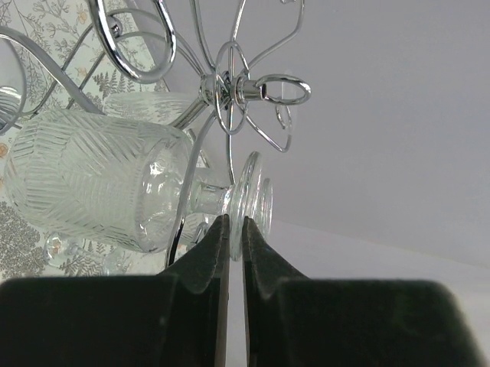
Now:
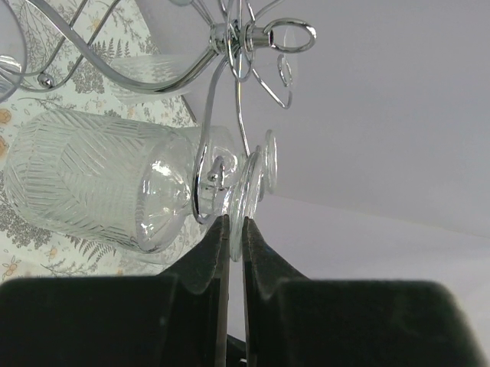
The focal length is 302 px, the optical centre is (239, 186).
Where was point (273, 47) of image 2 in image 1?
[266, 99]
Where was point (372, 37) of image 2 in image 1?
[376, 72]
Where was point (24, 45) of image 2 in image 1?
[24, 80]
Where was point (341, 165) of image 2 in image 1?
[346, 194]
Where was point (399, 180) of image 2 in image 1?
[406, 211]
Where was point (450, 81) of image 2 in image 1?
[457, 116]
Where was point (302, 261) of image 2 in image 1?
hidden
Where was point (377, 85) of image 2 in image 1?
[382, 117]
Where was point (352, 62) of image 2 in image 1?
[356, 94]
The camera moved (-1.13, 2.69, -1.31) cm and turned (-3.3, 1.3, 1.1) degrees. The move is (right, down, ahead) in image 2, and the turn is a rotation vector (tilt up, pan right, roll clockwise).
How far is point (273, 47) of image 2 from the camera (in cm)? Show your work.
Same point in image 1: (266, 99)
Lens distortion: small
Without the rotation = (266, 99) rotated by (3.3, -1.3, -1.1) degrees = (258, 80)
Parallax in y = 80 - 47 = 33 px
Pixels from centre = 80 - 186 = -106 px
Depth = (focal length · move down - pixels from centre · move ahead) / parallax = (302 · 2.69 - (-106) · (-1.31)) / 33 = (812.38 - 138.86) / 33 = 673.52 / 33 = 20.4 cm
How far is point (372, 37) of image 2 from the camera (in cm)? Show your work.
Same point in image 1: (376, 72)
Lens distortion: small
Without the rotation = (376, 72) rotated by (3.3, -1.3, -1.1) degrees = (369, 50)
Parallax in y = 50 - 37 = 13 px
Pixels from centre = 50 - 186 = -136 px
Depth = (focal length · move down - pixels from centre · move ahead) / parallax = (302 · 2.69 - (-136) · (-1.31)) / 13 = (812.38 - 178.16) / 13 = 634.22 / 13 = 48.8 cm
